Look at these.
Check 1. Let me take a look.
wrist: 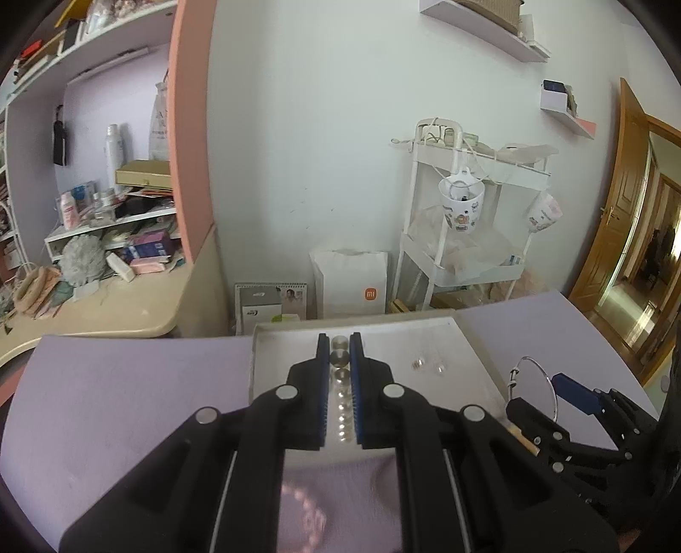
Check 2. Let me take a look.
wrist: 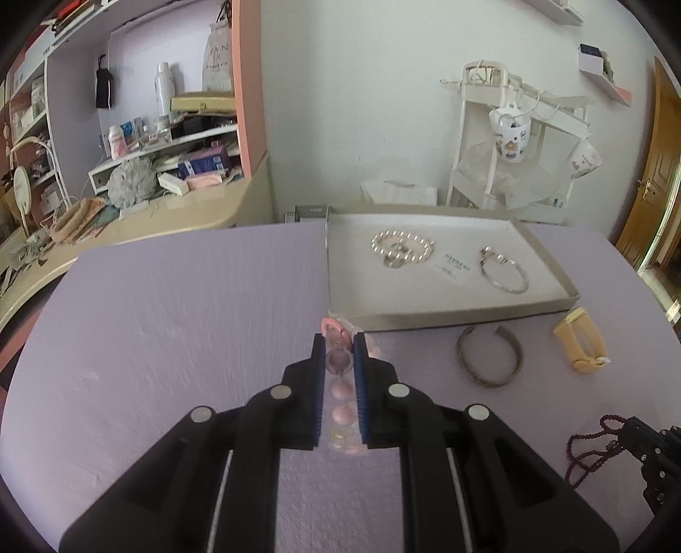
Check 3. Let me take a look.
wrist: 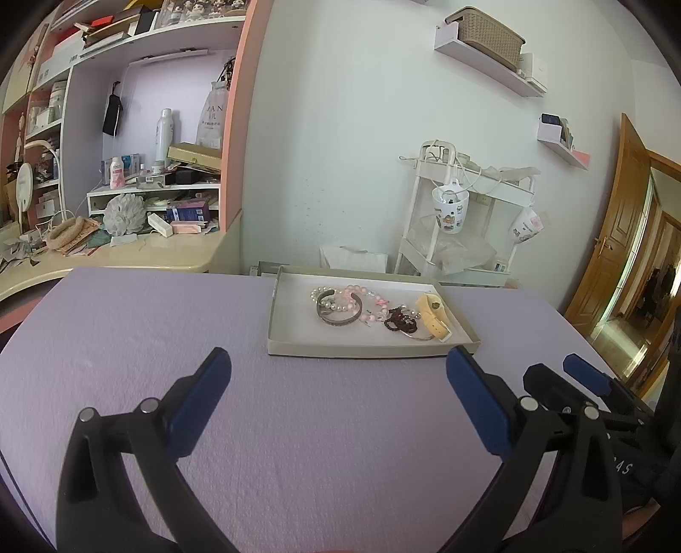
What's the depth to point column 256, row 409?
around 0.229 m
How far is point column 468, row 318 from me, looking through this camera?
around 0.433 m
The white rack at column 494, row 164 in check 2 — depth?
around 0.518 m
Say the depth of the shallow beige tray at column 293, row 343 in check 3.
around 0.292 m
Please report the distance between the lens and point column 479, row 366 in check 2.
around 0.190 m
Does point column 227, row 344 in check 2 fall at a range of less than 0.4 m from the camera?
yes
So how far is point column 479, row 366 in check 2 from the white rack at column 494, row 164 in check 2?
around 0.550 m
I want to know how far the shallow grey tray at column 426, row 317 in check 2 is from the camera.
around 0.208 m
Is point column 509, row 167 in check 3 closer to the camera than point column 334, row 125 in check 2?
no
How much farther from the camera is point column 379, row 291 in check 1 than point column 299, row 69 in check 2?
0.301 m
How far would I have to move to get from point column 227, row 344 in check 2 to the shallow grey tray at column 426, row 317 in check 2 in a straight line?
around 0.171 m
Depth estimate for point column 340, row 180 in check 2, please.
around 0.804 m
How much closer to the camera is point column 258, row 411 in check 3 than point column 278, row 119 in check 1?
0.364 m
